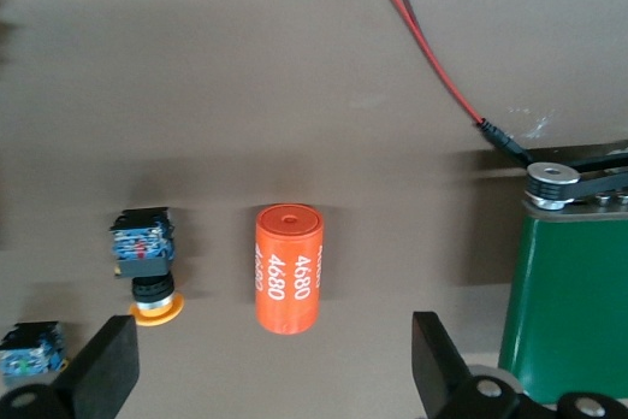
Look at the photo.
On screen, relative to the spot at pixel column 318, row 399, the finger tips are higher.
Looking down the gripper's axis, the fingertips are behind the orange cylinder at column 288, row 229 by 5.6 in.
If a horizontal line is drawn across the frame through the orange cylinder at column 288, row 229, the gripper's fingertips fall below it.
